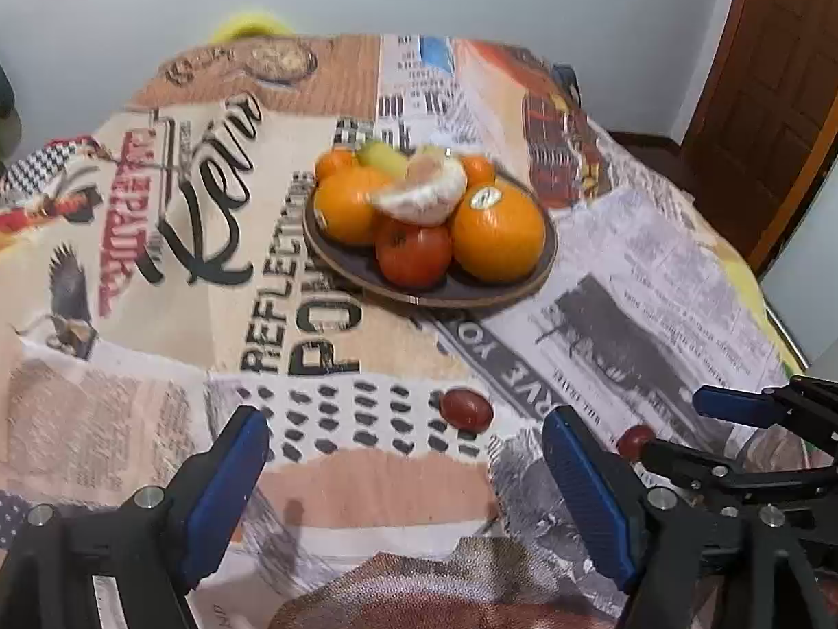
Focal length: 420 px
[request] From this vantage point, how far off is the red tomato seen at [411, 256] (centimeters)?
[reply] 24.8 cm.
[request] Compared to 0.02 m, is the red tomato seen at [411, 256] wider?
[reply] yes
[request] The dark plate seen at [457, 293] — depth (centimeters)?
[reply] Roughly 27.0 cm from the viewpoint.
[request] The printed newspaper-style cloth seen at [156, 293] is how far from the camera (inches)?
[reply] The camera is 9.2 in from the printed newspaper-style cloth seen at [156, 293].
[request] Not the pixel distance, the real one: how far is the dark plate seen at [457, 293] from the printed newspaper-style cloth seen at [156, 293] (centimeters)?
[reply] Close to 19.5 cm.
